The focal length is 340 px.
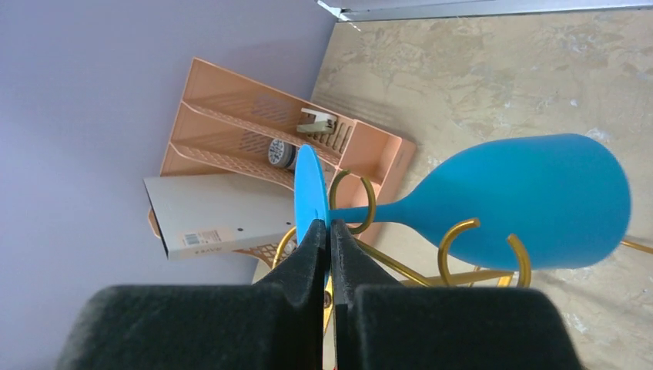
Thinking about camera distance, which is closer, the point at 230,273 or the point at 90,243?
the point at 90,243

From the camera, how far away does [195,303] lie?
3.3 centimetres

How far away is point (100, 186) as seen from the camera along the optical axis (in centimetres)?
61.4

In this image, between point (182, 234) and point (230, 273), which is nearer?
point (182, 234)

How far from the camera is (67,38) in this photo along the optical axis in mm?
519

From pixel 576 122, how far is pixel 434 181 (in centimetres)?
32.5

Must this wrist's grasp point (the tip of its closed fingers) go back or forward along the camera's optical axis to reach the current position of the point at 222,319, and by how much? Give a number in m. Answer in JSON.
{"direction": "back", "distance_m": 0.118}

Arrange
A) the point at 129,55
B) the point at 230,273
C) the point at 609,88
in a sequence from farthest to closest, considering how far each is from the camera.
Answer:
the point at 230,273 > the point at 129,55 > the point at 609,88

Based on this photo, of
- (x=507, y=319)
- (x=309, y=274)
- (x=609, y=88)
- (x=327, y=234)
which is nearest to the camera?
(x=507, y=319)

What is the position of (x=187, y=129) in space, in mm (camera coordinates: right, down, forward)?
(-272, -115, 625)

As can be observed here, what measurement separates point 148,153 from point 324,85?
0.39m

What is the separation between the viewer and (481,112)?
0.48 metres

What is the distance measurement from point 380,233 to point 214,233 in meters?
0.27

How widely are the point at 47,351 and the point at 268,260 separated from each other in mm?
466

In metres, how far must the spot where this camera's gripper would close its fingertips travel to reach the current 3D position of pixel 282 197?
0.51

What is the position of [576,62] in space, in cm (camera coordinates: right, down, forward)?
(29.6, -15.6, 40.1)

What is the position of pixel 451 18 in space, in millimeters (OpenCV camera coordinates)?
(193, -279, 537)

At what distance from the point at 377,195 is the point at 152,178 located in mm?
417

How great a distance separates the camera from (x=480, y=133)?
1.560ft

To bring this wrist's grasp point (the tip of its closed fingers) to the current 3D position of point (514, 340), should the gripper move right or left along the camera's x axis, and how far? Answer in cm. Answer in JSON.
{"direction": "right", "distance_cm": 1.8}

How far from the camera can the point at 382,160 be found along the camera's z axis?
23.28 inches

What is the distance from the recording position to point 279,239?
547mm

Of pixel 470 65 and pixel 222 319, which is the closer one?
pixel 222 319

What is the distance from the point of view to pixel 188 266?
0.78 meters

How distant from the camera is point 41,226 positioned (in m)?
0.58

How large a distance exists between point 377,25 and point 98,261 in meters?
0.72

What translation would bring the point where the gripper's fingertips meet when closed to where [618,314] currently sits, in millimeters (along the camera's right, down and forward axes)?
(298, 114, 192)
